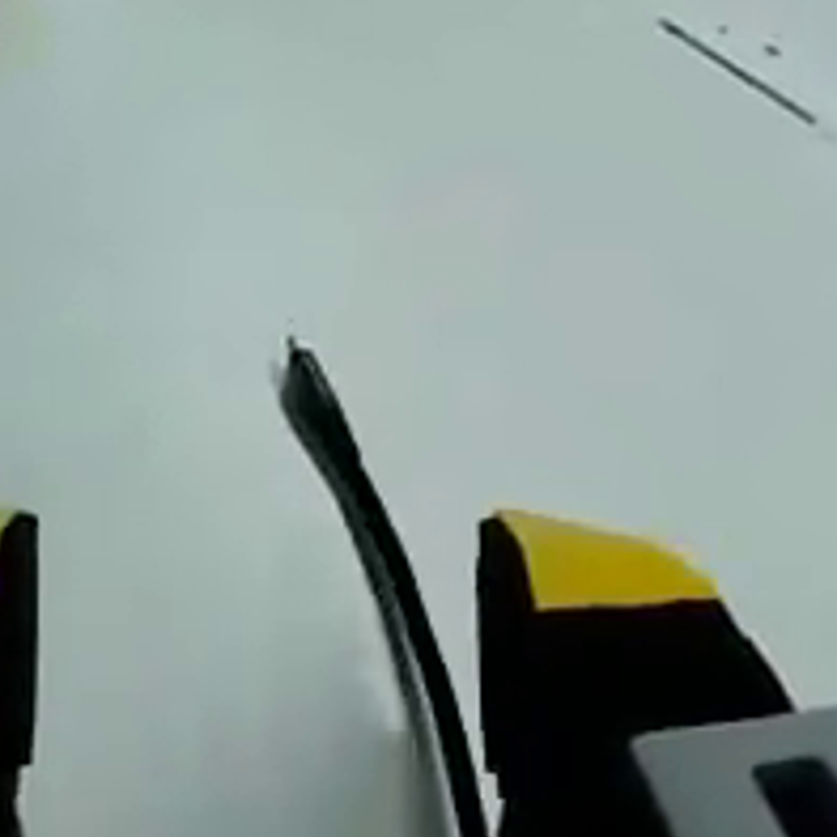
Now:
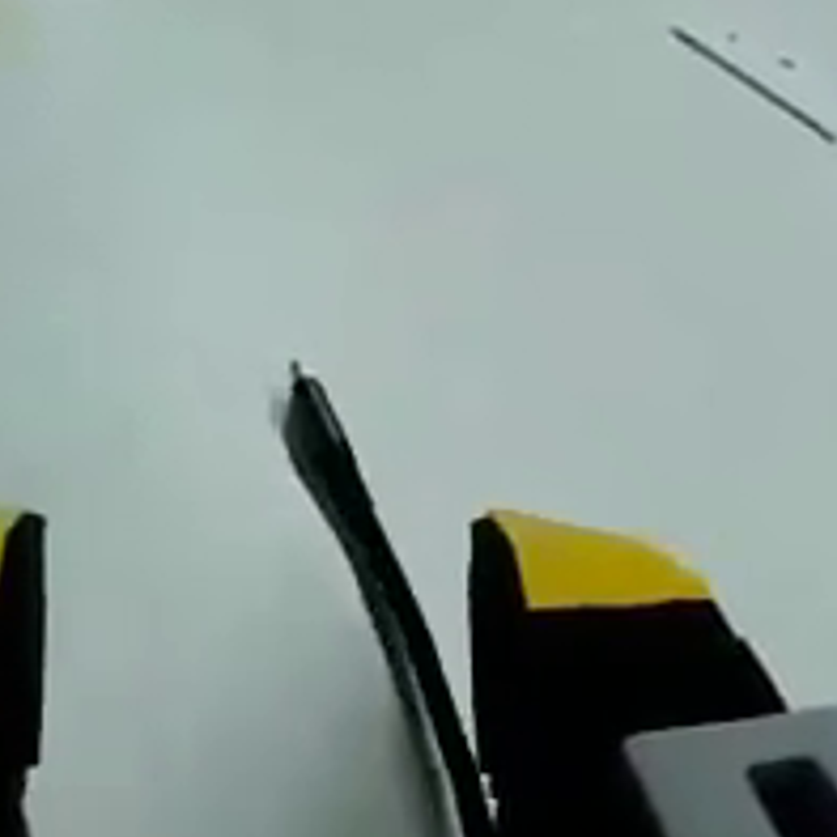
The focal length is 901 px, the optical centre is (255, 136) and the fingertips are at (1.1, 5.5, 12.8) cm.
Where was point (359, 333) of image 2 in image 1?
[363, 321]
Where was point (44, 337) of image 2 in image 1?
[63, 328]
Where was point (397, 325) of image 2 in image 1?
[396, 307]
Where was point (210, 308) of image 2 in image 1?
[219, 299]
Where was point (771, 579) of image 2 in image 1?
[770, 563]
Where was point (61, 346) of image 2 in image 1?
[79, 335]
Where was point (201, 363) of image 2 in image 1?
[213, 355]
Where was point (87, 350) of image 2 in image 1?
[103, 338]
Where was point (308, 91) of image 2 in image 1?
[311, 89]
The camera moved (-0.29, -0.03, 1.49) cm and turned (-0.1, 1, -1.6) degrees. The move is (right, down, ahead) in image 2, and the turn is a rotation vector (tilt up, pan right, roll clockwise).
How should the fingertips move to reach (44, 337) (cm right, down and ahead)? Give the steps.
In image 1: (63, 328)
Lens distortion: too large to triangulate
Depth ≈ 19.4 cm
Right of the camera ≈ -4.7 cm
Down from the camera ≈ 4.5 cm
From the fingertips = (right, down, depth) - fingertips = (-4.7, 4.5, 19.4) - (1.1, 5.5, 12.8) = (-5.8, -1.0, 6.6) cm
Is that point where the fingertips would close? no
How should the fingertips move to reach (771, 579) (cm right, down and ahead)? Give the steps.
In image 1: (770, 563)
Lens distortion: too large to triangulate
Depth ≈ 14.4 cm
Right of the camera ≈ 10.5 cm
Down from the camera ≈ 9.0 cm
From the fingertips = (right, down, depth) - fingertips = (10.5, 9.0, 14.4) - (1.1, 5.5, 12.8) = (9.4, 3.5, 1.6) cm
Is that point where the fingertips would close? no
